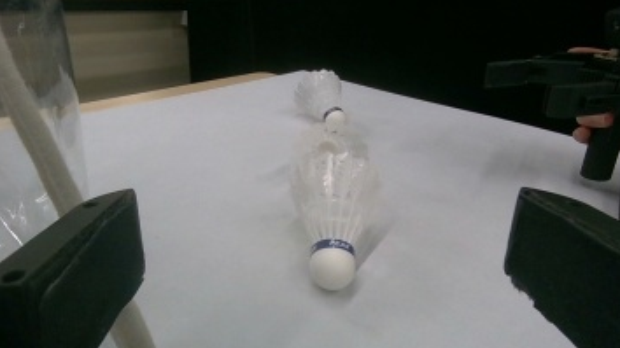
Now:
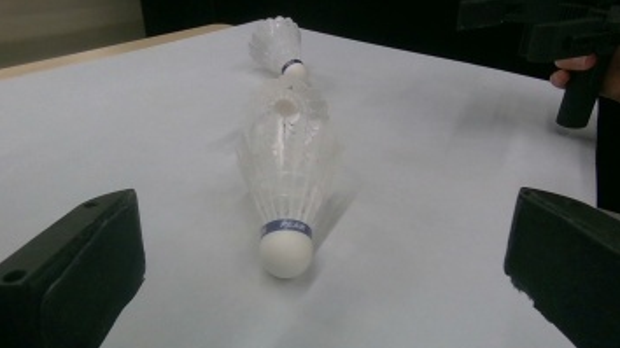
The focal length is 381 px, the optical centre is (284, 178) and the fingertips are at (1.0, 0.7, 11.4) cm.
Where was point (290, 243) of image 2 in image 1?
[337, 259]
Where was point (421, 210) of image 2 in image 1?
[450, 243]
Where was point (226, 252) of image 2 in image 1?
[279, 267]
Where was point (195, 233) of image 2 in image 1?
[251, 250]
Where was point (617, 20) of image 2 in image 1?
out of view
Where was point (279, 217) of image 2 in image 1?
[328, 237]
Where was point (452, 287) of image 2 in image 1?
[477, 307]
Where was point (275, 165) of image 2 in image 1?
[325, 193]
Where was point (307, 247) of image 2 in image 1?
[351, 264]
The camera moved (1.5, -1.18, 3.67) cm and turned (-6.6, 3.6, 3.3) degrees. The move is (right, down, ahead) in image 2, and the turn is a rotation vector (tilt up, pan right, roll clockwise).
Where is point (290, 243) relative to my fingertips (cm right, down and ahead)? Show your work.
In image 1: (337, 259)
Lens distortion: small
Corrected for the turn = (337, 259) rotated by (6.6, -3.6, -3.3) degrees = (315, 211)
Disparity in y = 211 - 243 = -32 px
Pixels from centre = 211 - 178 = 33 px
Depth = (focal length · move down - pixels from centre · move ahead) / disparity = (381 · (-1.18) - 33 · 3.67) / (-32) = (-449.58 - 121.11) / (-32) = -570.69 / (-32) = 17.8 cm
Right of the camera = (x - centre x) · depth / focal length = (290 - 284) · 17.8 / 381 = 0.3 cm
Down from the camera = (y - centre y) · depth / focal length = (243 - 178) · 17.8 / 381 = 3.0 cm
From the fingertips = (right, down, depth) - fingertips = (0.3, 3.0, 17.8) - (1.0, 0.7, 11.4) = (-0.7, 2.3, 6.4) cm
Between the fingers? no
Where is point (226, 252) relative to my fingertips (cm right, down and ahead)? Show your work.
In image 1: (279, 267)
Lens distortion: small
Corrected for the turn = (279, 267) rotated by (6.6, -3.6, -3.3) degrees = (259, 223)
Disparity in x = 259 - 226 = 33 px
Pixels from centre = 259 - 284 = -25 px
Depth = (focal length · move right - pixels from centre · move ahead) / disparity = (381 · 1.5 - (-25) · 3.67) / 33 = (571.5 - (-91.75)) / 33 = 663.25 / 33 = 20.1 cm
Right of the camera = (x - centre x) · depth / focal length = (226 - 284) · 20.1 / 381 = -3.1 cm
Down from the camera = (y - centre y) · depth / focal length = (252 - 178) · 20.1 / 381 = 3.9 cm
From the fingertips = (right, down, depth) - fingertips = (-3.1, 3.9, 20.1) - (1.0, 0.7, 11.4) = (-4.1, 3.2, 8.7) cm
Between the fingers? no
